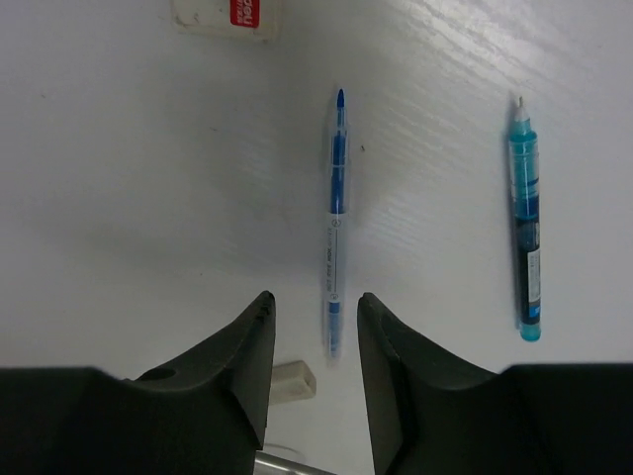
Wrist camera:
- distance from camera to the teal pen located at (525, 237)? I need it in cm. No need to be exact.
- It's roughly 16 centimeters from the lens.
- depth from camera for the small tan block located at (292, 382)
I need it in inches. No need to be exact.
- 9 inches from the camera.
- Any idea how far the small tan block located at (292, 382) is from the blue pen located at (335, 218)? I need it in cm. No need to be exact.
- I get 11 centimeters.
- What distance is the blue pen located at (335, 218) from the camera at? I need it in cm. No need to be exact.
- 16 centimeters.
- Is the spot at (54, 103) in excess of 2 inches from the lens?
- yes
